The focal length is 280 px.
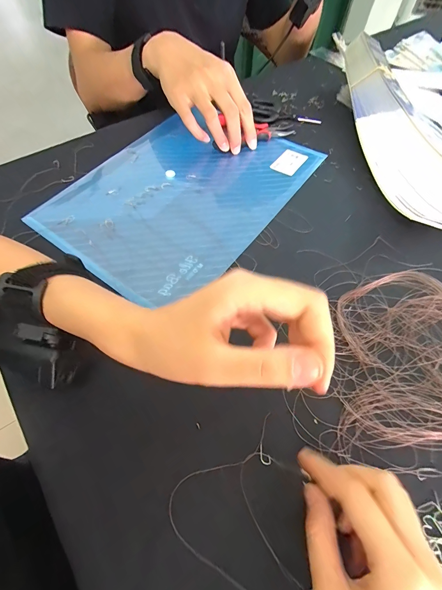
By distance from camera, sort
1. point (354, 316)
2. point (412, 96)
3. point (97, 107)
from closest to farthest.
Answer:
point (354, 316) → point (412, 96) → point (97, 107)

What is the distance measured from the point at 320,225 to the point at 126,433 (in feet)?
0.985

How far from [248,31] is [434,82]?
0.486m

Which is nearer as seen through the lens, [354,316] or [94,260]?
[354,316]

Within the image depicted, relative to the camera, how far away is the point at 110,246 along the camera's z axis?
0.313 meters

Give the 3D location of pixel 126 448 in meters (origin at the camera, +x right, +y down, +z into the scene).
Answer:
(-0.079, 0.129, 0.237)

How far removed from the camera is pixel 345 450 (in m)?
0.220

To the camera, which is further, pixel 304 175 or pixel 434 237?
pixel 304 175

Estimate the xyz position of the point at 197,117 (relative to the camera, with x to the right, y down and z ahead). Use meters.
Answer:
(-0.031, -0.226, 0.360)

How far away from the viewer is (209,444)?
24.5 centimetres

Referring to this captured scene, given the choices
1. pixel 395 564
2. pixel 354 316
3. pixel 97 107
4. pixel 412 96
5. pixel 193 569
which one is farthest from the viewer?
pixel 97 107

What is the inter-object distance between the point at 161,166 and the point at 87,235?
0.135 m

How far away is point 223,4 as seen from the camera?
58.6 centimetres

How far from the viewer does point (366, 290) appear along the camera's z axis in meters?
0.288

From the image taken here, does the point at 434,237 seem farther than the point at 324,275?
Yes

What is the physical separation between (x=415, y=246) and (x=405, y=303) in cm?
9.0

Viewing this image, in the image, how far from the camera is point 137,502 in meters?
0.228

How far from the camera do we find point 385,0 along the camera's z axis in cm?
138.3

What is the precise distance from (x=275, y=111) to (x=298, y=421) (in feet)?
1.459

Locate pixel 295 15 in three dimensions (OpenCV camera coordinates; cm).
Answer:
(13.9, -51.9, 52.5)

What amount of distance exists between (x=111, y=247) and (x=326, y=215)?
25.6 cm

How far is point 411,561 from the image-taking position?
0.455 feet

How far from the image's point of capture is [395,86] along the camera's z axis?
1.357 feet
